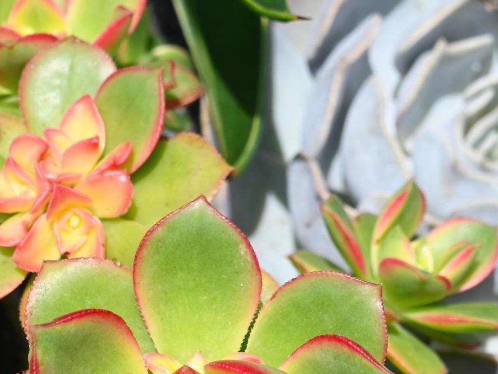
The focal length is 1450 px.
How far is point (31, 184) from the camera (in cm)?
51.8
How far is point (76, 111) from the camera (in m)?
0.52
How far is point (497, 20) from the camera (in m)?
0.63
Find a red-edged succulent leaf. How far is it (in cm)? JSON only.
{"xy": [197, 283], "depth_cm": 48.5}
